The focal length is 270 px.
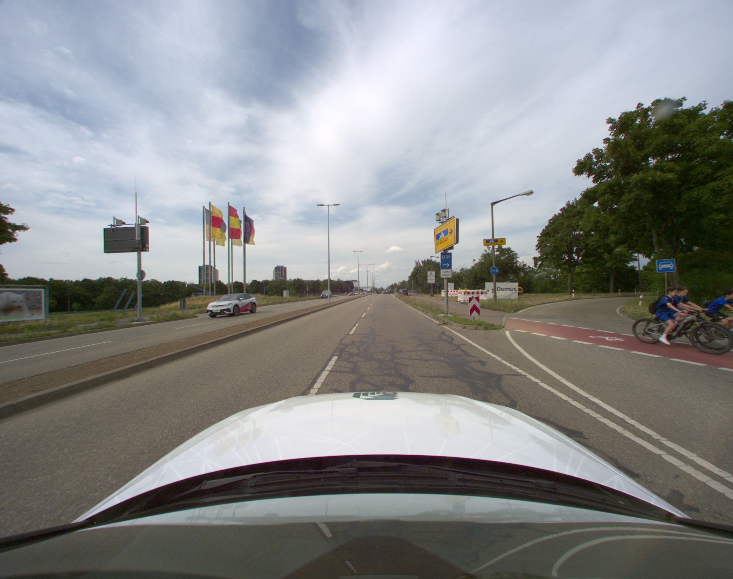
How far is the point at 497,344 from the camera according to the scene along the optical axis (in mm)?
7446

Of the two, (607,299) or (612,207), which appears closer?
(612,207)

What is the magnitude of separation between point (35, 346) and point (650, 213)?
92.3ft

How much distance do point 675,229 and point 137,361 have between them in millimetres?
23684

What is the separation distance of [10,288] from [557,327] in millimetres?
71238

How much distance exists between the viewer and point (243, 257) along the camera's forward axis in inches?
2280

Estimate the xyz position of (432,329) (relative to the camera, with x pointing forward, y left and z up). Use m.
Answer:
(10.07, -2.23, -1.52)

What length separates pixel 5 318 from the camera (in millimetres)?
42085

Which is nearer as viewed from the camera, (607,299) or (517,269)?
(607,299)

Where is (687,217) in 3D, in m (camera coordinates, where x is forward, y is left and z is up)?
(16.19, -18.62, 4.11)

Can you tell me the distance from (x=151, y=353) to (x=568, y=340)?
11.0m

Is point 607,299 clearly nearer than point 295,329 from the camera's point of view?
No

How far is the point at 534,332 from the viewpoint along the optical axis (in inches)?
378

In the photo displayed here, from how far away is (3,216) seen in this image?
1954cm

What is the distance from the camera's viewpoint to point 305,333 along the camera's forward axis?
954 cm

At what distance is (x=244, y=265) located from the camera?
5790cm

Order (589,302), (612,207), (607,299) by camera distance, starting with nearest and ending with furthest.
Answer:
(612,207)
(589,302)
(607,299)

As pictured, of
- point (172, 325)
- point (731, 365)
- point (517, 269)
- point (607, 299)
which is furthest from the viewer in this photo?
point (517, 269)

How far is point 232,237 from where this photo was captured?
181 ft

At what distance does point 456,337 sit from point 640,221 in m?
17.1

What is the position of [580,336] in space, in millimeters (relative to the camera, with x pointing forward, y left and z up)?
(8913, -6791, -1556)

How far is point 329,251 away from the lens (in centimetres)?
2845

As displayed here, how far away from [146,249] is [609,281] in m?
80.6
